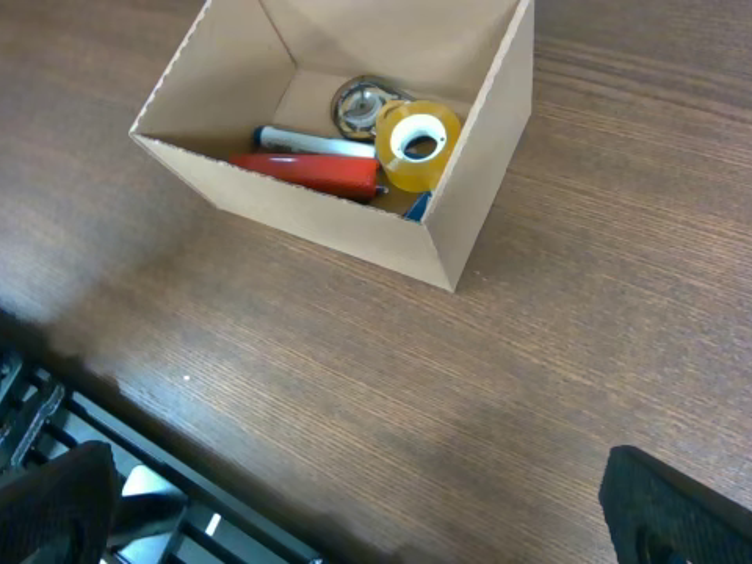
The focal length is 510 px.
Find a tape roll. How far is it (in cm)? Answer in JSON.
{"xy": [417, 122], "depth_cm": 32.0}
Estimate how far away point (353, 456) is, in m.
0.30
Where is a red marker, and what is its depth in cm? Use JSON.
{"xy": [332, 174], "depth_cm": 32.4}
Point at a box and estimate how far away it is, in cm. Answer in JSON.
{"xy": [270, 52], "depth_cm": 36.8}
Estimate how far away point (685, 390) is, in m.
0.26
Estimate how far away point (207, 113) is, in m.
0.34
